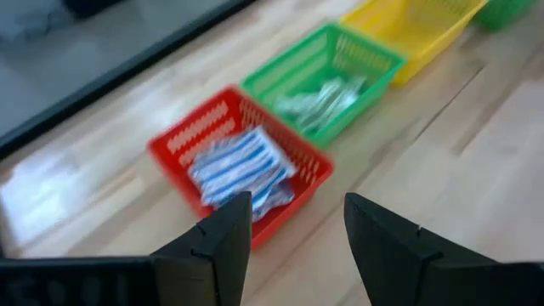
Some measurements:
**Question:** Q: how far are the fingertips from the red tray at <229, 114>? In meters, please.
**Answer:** 0.228 meters.

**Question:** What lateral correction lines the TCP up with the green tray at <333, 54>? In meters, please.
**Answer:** Right 0.068 meters.

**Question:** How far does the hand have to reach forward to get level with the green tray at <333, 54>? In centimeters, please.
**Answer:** 29.8 centimeters.

